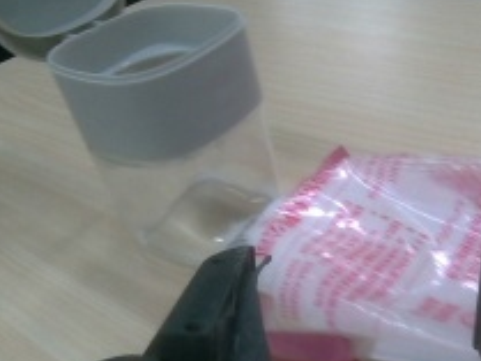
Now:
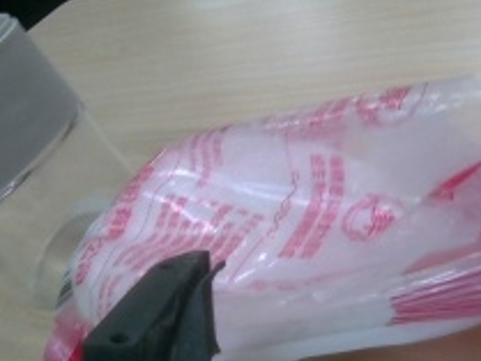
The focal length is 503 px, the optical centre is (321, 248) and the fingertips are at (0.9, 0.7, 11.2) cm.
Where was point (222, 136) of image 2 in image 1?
[401, 160]
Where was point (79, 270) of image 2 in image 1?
[261, 244]
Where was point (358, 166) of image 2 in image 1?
out of view
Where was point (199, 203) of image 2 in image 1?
[373, 214]
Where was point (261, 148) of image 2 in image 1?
[434, 178]
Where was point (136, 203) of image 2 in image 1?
[315, 200]
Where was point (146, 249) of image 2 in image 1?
[328, 244]
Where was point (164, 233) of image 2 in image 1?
[340, 232]
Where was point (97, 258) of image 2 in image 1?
[280, 240]
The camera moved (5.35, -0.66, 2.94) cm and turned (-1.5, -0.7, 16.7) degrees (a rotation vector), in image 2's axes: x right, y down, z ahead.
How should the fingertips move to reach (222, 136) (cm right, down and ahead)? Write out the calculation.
Same point in image 1: (401, 160)
Lens distortion: small
Without the rotation = (401, 160) rotated by (1.5, 0.7, -16.7) degrees = (377, 126)
Shift in x = 377 - 222 = 155 px
Pixels from centre = 377 - 321 = 56 px
Depth = (focal length * move right - pixels from centre * move ahead) / shift = (503 * 5.35 - 56 * 2.94) / 155 = (2691.05 - 164.64) / 155 = 2526.41 / 155 = 16.3 cm
Right of the camera = (x - centre x) * depth / focal length = (222 - 321) * 16.3 / 503 = -3.2 cm
Down from the camera = (y - centre y) * depth / focal length = (136 - 248) * 16.3 / 503 = -3.6 cm
Offset = (right, down, depth) - fingertips = (-3.2, -3.6, 16.3) - (0.9, 0.7, 11.2) = (-4.1, -4.3, 5.1) cm
Between the fingers? no
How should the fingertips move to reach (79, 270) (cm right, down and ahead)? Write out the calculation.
Same point in image 1: (261, 244)
Lens distortion: small
Without the rotation = (261, 244) rotated by (1.5, 0.7, -16.7) degrees = (267, 248)
Shift in x = 267 - 79 = 188 px
Pixels from centre = 267 - 321 = -54 px
Depth = (focal length * move right - pixels from centre * move ahead) / shift = (503 * 5.35 - (-54) * 2.94) / 188 = (2691.05 - (-158.76)) / 188 = 2849.81 / 188 = 15.2 cm
Right of the camera = (x - centre x) * depth / focal length = (79 - 321) * 15.2 / 503 = -7.3 cm
Down from the camera = (y - centre y) * depth / focal length = (270 - 248) * 15.2 / 503 = 0.7 cm
Offset = (right, down, depth) - fingertips = (-7.3, 0.7, 15.2) - (0.9, 0.7, 11.2) = (-8.2, 0.0, 4.0) cm
Between the fingers? no
